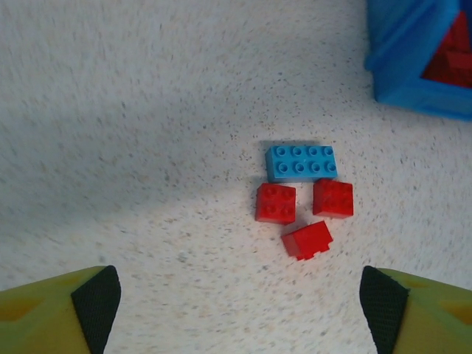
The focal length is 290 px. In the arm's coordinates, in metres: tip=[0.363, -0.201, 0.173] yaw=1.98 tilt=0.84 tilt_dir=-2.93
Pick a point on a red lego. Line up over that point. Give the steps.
Red lego: at (276, 202)
Spot straight below the gripper: (200, 279)
Gap right in the image ~ 0.061 m
Gap up in the image ~ 0.064 m
Image right, in the arm's axes = (cos(yaw), sin(yaw)) = (cos(1.98), sin(1.98)) = (-0.398, 0.917)
Image up, in the arm's axes = (-sin(yaw), cos(yaw)) = (-0.917, -0.398)
Move = gap right * image right + gap up * image up = 0.061 * (-0.398, 0.917) + 0.064 * (-0.917, -0.398) = (-0.083, 0.030) m
Target = tip + move = (0.363, -0.201) + (-0.083, 0.030) = (0.280, -0.171) m
Distance to move = sqrt((-0.083)**2 + 0.030**2) = 0.088 m
Lined up before moving (within 0.02 m)? 0.088 >= 0.02, so no
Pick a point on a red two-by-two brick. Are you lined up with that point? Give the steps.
Red two-by-two brick: at (310, 240)
Spot straight below the gripper: (200, 279)
Gap right in the image ~ 0.086 m
Gap up in the image ~ 0.032 m
Image right, in the arm's axes = (cos(yaw), sin(yaw)) = (cos(1.98), sin(1.98)) = (-0.398, 0.917)
Image up, in the arm's axes = (-sin(yaw), cos(yaw)) = (-0.917, -0.398)
Move = gap right * image right + gap up * image up = 0.086 * (-0.398, 0.917) + 0.032 * (-0.917, -0.398) = (-0.064, 0.066) m
Target = tip + move = (0.363, -0.201) + (-0.064, 0.066) = (0.299, -0.135) m
Distance to move = sqrt((-0.064)**2 + 0.066**2) = 0.092 m
Lined up (within 0.02 m)? 0.092 >= 0.02, so no
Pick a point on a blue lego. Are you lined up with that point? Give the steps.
Blue lego: at (290, 164)
Spot straight below the gripper: (200, 279)
Gap right in the image ~ 0.076 m
Gap up in the image ~ 0.102 m
Image right, in the arm's axes = (cos(yaw), sin(yaw)) = (cos(1.98), sin(1.98)) = (-0.398, 0.917)
Image up, in the arm's axes = (-sin(yaw), cos(yaw)) = (-0.917, -0.398)
Move = gap right * image right + gap up * image up = 0.076 * (-0.398, 0.917) + 0.102 * (-0.917, -0.398) = (-0.124, 0.029) m
Target = tip + move = (0.363, -0.201) + (-0.124, 0.029) = (0.239, -0.172) m
Distance to move = sqrt((-0.124)**2 + 0.029**2) = 0.127 m
Lined up (within 0.02 m)? 0.127 >= 0.02, so no
